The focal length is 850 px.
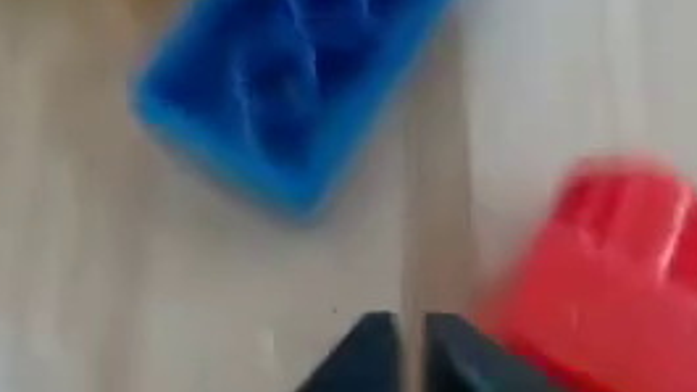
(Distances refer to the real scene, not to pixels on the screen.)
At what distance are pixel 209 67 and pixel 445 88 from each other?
0.148 feet

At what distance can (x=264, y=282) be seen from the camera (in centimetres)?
14.4

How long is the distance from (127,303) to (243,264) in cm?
2.0

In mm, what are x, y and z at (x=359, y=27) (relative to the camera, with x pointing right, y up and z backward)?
(2, 27, -135)

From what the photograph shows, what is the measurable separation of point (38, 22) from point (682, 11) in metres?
0.120

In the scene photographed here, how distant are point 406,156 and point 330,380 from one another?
0.073 metres

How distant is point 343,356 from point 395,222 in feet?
0.196

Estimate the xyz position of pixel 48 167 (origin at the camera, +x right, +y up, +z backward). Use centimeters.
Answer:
(-5.2, 0.5, -14.6)

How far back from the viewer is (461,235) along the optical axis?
0.148 meters

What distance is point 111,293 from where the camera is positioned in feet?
0.464

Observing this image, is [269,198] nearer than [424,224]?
Yes

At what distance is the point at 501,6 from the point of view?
16.0cm

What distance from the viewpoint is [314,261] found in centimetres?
14.5

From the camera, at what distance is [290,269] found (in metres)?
0.145

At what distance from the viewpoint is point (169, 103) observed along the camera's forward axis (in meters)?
0.129

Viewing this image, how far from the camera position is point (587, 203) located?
127 millimetres

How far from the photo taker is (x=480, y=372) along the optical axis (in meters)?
0.086

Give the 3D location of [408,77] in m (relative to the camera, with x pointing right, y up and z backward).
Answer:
(0.011, 0.021, -0.155)

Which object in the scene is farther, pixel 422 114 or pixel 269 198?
pixel 422 114

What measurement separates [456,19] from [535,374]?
0.290ft
